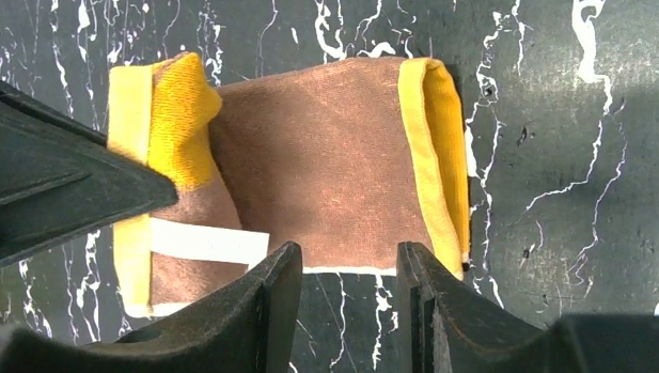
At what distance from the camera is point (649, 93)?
194 mm

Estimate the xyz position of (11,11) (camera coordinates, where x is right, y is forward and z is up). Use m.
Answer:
(-0.300, 0.469, 0.166)

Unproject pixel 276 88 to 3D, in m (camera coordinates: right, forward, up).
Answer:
(-0.032, 0.291, 0.060)

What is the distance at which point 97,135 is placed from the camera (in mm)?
203

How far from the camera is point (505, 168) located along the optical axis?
0.768 feet

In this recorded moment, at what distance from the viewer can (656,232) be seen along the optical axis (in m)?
0.200

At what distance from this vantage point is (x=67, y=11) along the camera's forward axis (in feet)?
1.380

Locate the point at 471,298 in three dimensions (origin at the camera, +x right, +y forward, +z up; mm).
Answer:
(29, 91, -23)

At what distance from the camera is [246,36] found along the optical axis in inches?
12.46

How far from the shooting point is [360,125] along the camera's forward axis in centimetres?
26.8

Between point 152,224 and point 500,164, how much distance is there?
17.2 cm

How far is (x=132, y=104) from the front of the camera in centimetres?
20.3

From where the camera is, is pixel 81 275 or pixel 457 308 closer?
pixel 457 308

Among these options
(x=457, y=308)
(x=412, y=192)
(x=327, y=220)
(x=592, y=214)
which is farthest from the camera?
(x=327, y=220)

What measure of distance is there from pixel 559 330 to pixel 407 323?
0.271 feet

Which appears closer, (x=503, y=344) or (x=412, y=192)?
(x=503, y=344)

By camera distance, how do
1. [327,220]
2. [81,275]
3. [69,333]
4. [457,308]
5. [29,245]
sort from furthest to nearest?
[69,333], [81,275], [327,220], [29,245], [457,308]

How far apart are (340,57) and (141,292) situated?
0.167 metres

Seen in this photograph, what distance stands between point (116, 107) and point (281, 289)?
0.431 ft

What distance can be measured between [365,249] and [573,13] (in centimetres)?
16.8

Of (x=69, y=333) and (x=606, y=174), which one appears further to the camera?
(x=69, y=333)

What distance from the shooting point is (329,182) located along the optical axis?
0.943 feet

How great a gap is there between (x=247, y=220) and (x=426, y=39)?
0.164 metres
